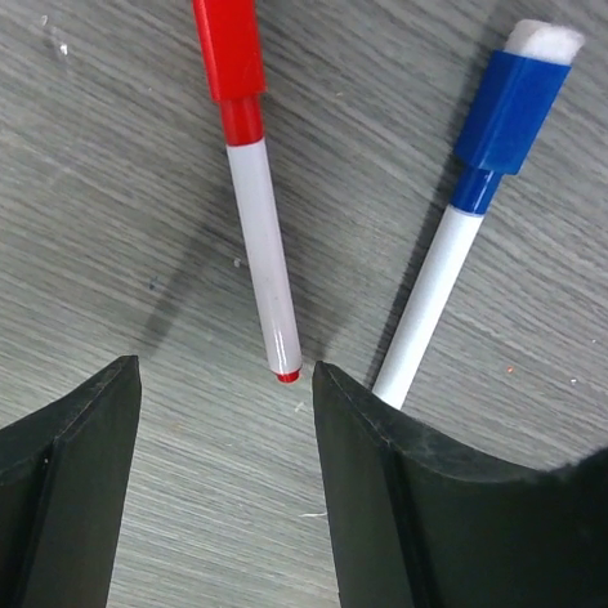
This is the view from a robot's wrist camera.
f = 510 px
Current distance from fingertips to the red cap near 227,22, in m?
Answer: about 0.090 m
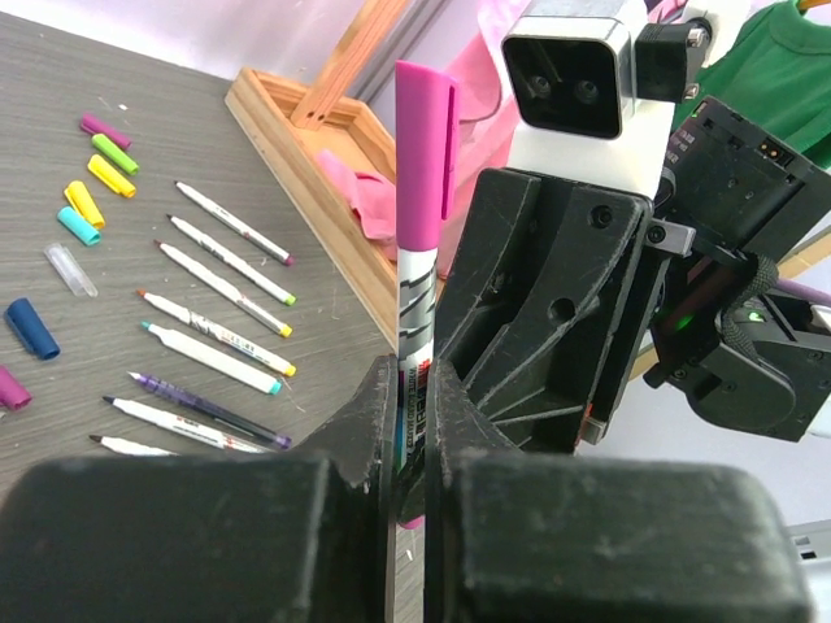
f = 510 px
Current distance from fingertips to the pink cap near 16,396, in m?
Answer: about 0.258 m
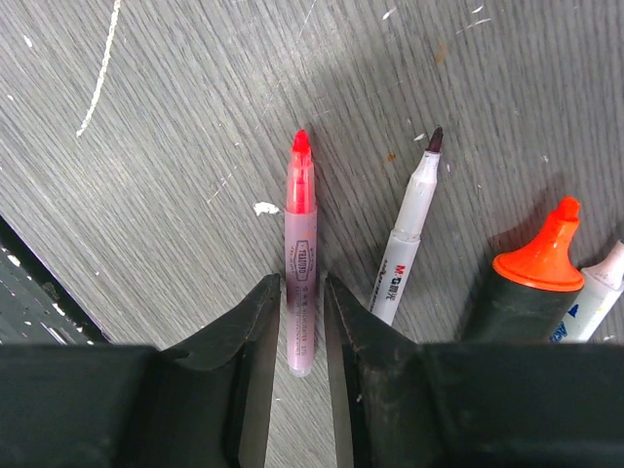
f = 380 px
Current distance from fingertips to the red cap near 540,265, in m?
Answer: about 0.081 m
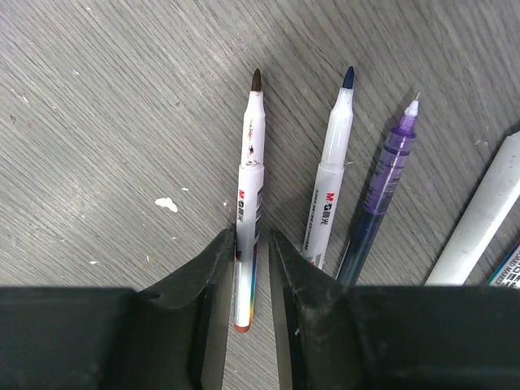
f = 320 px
Current distance from fingertips to the white marker near 331,168, in m?
Answer: about 0.051 m
